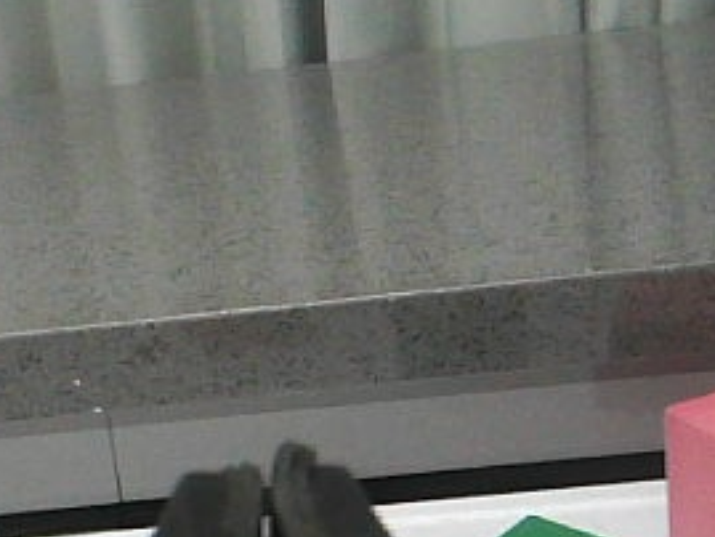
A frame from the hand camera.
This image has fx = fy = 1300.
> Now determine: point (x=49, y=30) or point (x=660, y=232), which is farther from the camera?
point (x=49, y=30)
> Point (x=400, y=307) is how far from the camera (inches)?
21.4 inches
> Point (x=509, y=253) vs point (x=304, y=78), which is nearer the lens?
point (x=509, y=253)
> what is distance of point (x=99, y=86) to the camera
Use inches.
45.6 inches
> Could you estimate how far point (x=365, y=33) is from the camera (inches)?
45.0 inches
